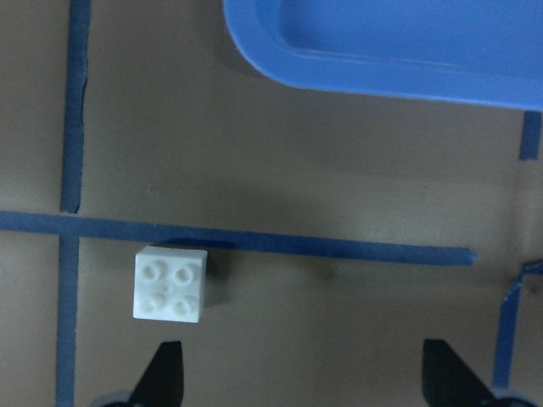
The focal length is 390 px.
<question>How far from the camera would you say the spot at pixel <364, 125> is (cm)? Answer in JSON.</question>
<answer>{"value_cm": 19.0}</answer>
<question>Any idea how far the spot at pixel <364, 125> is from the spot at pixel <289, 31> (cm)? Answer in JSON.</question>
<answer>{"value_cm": 5.8}</answer>
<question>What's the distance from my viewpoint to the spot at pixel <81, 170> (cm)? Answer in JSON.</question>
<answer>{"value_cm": 19.2}</answer>
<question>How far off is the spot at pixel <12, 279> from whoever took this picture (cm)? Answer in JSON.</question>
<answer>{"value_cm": 19.5}</answer>
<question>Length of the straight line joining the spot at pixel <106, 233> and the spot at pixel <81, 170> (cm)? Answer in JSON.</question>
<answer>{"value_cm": 3.4}</answer>
